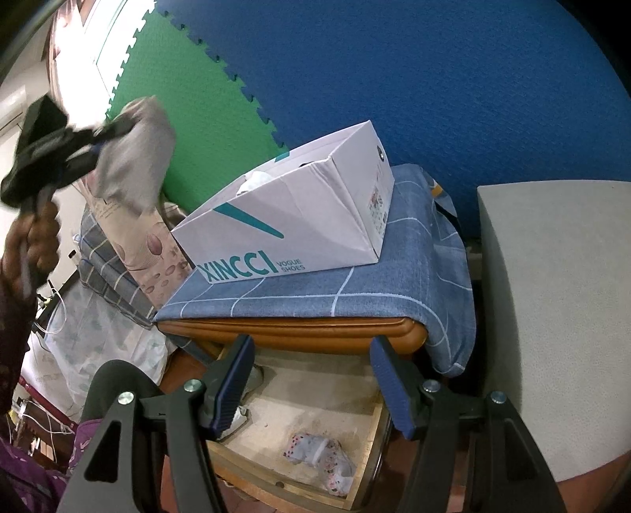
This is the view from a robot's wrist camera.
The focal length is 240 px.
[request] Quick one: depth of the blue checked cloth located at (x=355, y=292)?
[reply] Around 21.2 centimetres
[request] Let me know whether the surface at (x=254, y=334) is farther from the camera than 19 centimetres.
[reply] Yes
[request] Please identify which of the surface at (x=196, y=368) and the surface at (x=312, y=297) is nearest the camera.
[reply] The surface at (x=312, y=297)
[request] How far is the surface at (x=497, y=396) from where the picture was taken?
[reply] Around 6.3 centimetres
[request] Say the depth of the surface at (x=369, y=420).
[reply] Around 32.1 centimetres
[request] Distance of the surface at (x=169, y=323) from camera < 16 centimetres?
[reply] No
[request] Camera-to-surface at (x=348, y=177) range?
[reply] Around 20.8 centimetres
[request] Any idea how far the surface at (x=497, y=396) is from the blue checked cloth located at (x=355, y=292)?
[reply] Around 15.6 centimetres
